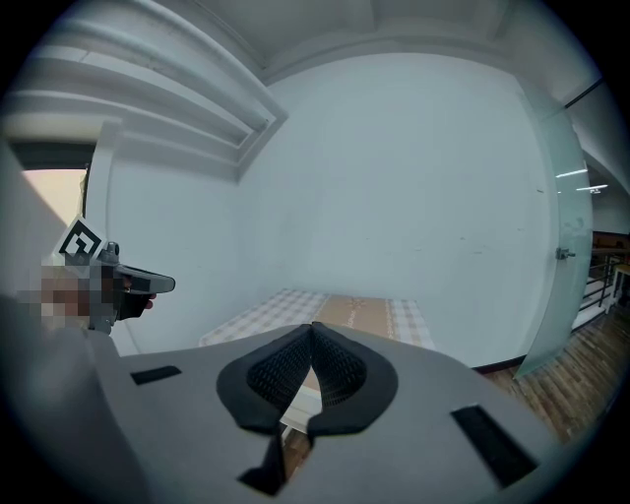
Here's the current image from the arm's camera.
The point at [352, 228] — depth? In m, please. 0.838
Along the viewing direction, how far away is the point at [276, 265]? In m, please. 1.062
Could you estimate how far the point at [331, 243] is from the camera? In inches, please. 35.2
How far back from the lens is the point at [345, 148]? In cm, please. 78.3
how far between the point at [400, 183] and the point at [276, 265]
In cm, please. 95.6
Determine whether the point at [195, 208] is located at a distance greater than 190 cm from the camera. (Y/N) N
